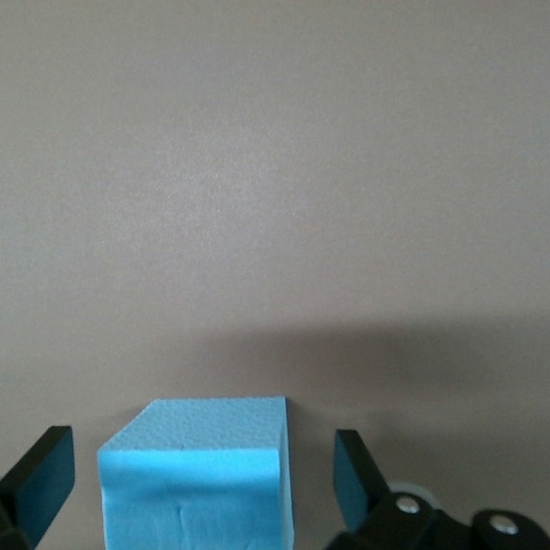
**Sideways adjustment for the blue block?**
left by 2 mm

